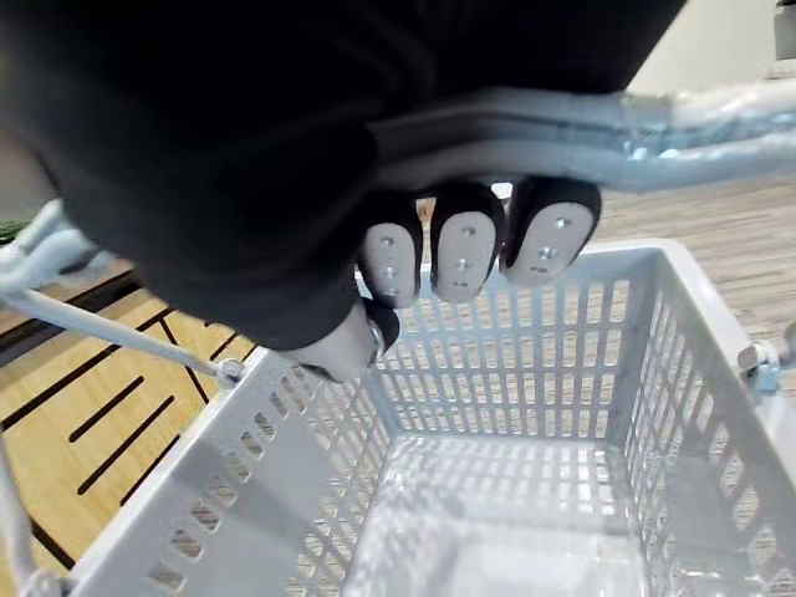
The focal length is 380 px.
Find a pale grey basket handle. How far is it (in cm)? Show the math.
Pixel: (672, 118)
Endpoints: (583, 96), (586, 182)
Apparent size = √((586 − 583)² + (182 − 96)²) = 86 px
Physical size ≈ 1.4 cm
Distance from the camera = focal length × physical size / apparent size = 380 × 1.4 / 86 = 6.2 cm
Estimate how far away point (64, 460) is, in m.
0.729
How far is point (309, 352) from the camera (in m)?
0.090
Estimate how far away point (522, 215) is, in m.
0.078
